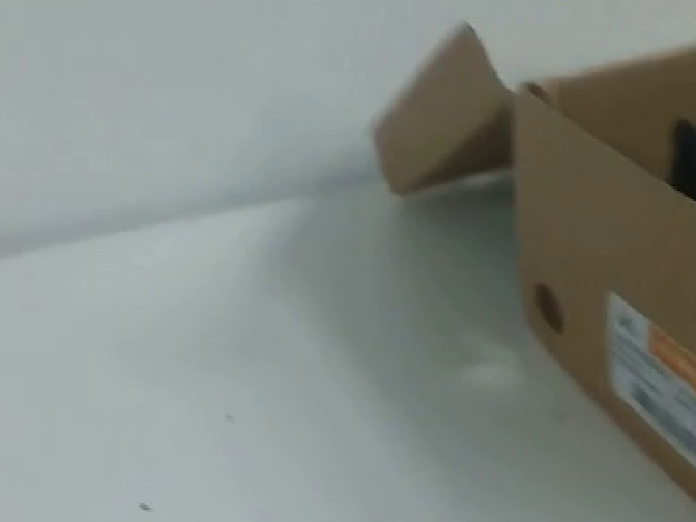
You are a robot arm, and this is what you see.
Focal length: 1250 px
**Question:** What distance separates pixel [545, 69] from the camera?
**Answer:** Depth: 813 millimeters.

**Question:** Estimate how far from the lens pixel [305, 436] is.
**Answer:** Maybe 578 millimeters.

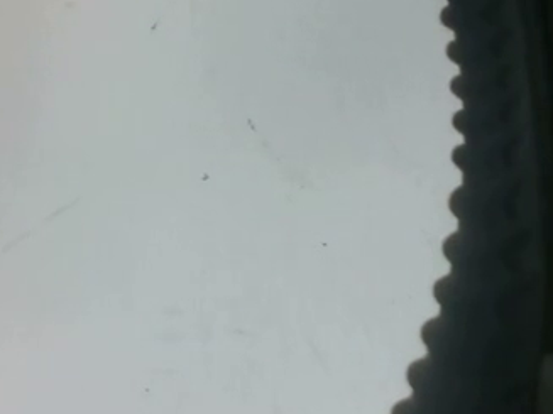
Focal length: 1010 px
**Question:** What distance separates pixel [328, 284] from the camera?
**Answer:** Depth: 359 millimeters.

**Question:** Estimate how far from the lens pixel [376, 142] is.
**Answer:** Maybe 364 millimeters.

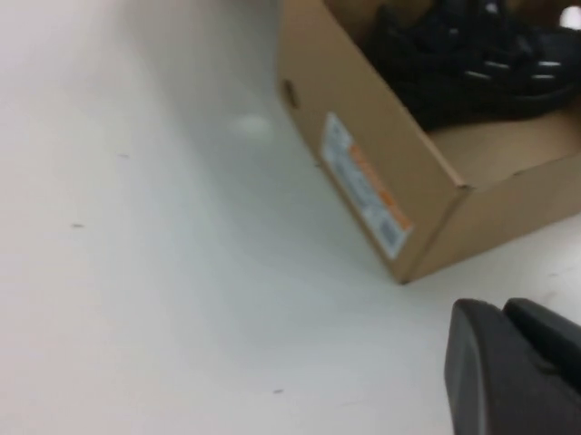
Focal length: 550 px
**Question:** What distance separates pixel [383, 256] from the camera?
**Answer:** Depth: 420 millimeters.

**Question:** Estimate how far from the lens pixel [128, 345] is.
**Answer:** Maybe 369 millimeters.

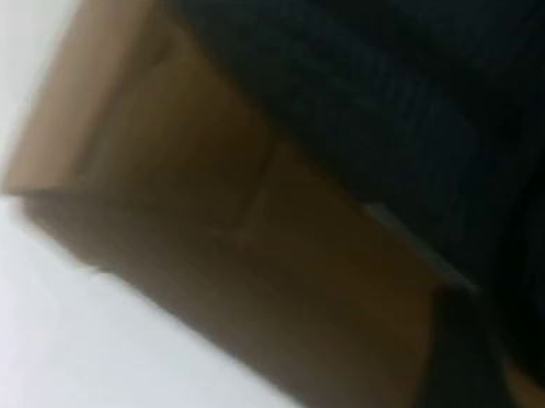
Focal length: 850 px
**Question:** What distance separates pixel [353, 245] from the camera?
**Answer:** Depth: 332 millimeters.

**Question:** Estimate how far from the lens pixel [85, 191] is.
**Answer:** Maybe 257 millimeters.

